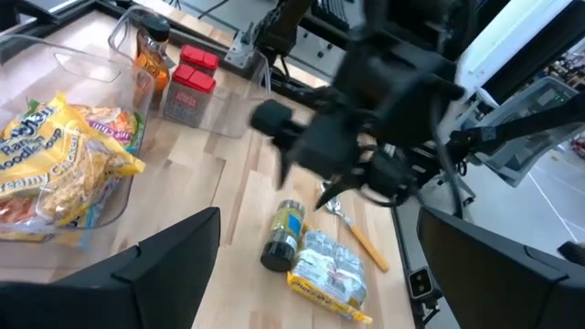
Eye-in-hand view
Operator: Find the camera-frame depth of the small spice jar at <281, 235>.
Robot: The depth is 16.4 inches.
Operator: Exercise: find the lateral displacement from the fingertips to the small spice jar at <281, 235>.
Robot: Probably 1.2 inches left.
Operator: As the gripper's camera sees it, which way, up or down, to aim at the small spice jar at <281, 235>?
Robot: Down, in the camera frame.
